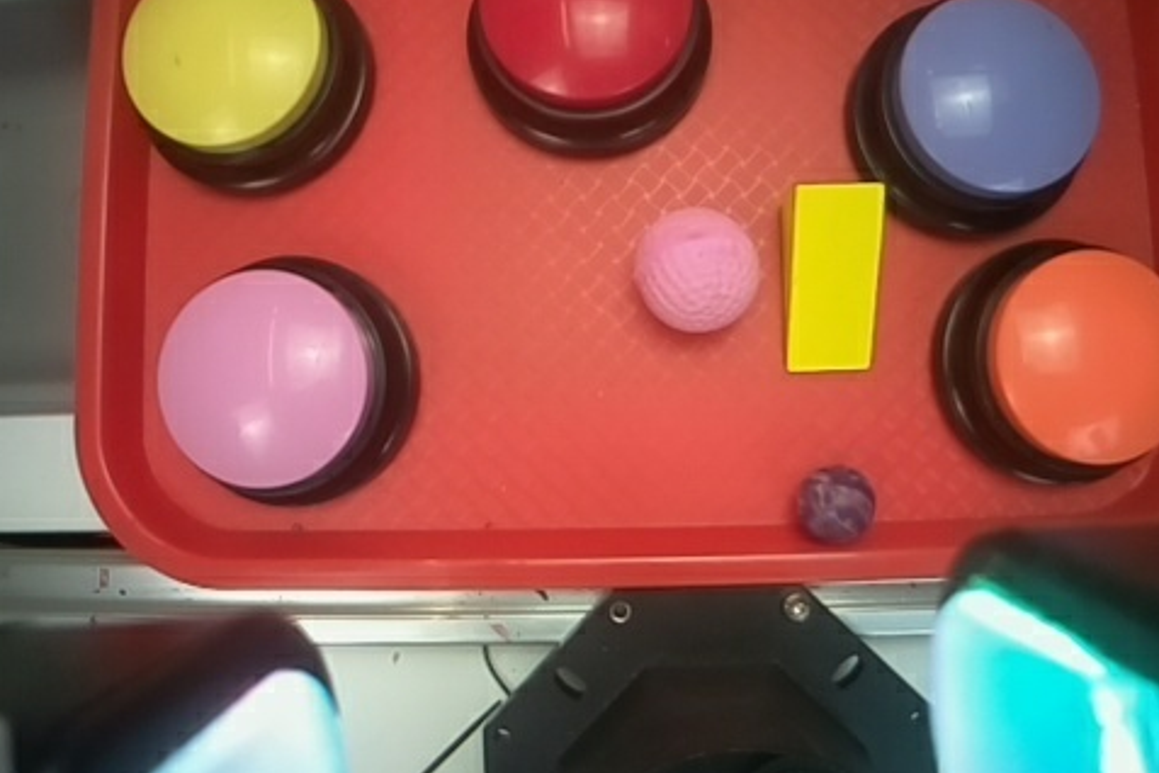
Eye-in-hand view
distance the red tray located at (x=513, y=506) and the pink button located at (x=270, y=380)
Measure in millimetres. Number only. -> 89
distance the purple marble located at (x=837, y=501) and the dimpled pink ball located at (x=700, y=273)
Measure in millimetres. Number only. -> 87
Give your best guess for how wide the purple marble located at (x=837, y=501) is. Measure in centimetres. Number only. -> 2.6
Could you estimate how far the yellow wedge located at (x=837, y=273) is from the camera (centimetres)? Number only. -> 26.8
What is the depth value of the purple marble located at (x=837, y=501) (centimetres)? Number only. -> 26.3
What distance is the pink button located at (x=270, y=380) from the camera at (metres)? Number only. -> 0.244
